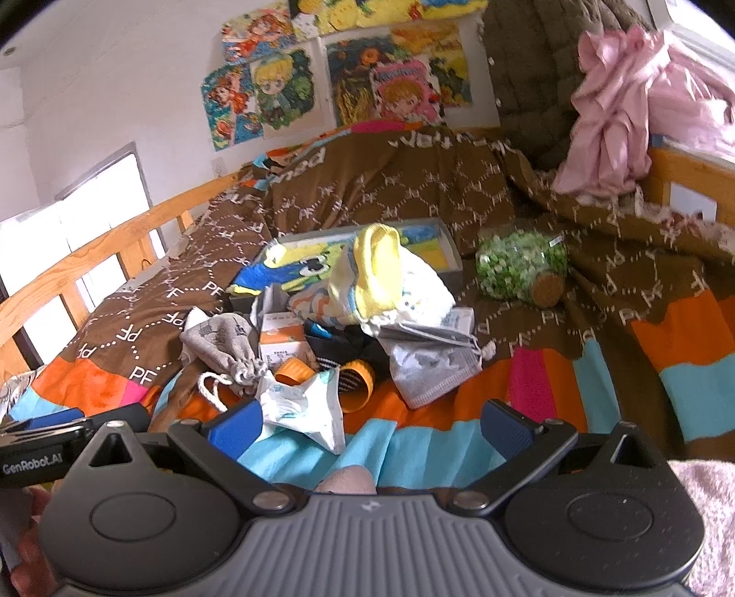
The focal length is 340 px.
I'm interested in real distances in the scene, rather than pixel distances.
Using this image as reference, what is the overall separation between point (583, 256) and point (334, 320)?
34.5 centimetres

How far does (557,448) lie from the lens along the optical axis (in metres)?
0.07

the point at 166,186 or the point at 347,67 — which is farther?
the point at 166,186

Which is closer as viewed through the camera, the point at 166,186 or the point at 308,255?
the point at 308,255

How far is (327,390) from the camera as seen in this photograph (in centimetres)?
29.0

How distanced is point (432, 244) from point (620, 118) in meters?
0.46

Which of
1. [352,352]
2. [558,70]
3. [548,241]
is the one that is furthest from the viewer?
[558,70]

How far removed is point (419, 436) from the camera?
0.28m

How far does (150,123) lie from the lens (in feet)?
3.92

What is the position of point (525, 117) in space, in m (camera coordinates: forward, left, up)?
(0.762, -0.431, 0.566)

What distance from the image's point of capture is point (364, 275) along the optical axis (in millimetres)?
344

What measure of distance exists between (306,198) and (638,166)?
2.396 ft

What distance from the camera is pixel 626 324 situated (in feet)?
0.82

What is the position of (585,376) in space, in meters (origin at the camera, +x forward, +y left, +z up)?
(0.278, -0.205, -0.055)

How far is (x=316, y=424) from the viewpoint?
27.2 cm

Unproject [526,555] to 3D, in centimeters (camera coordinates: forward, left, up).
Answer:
(3.9, -2.4, -3.6)

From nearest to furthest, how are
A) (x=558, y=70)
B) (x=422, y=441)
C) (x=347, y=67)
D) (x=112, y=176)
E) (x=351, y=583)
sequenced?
(x=351, y=583) → (x=422, y=441) → (x=558, y=70) → (x=347, y=67) → (x=112, y=176)

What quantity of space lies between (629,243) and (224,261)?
65.6 centimetres

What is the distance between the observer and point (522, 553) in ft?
0.13

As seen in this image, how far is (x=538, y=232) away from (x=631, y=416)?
11.98 inches

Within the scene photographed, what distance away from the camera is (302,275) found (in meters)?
0.60

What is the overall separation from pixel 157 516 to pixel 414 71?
1390 millimetres
